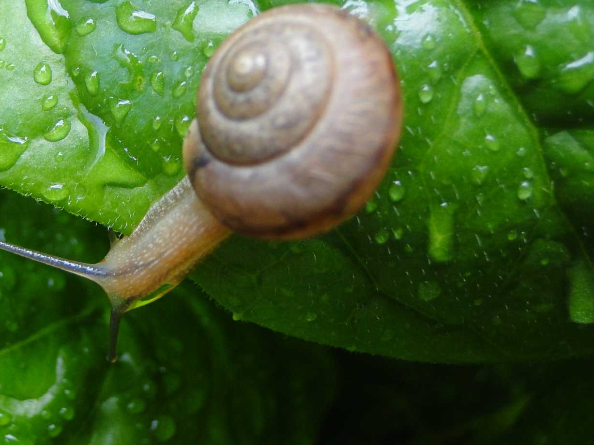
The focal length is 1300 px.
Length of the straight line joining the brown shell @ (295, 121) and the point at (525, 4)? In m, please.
approx. 0.017 m
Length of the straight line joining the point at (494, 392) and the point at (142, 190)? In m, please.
approx. 0.047 m
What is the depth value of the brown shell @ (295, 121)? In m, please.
approx. 0.086 m
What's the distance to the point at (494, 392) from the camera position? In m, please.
approx. 0.119 m
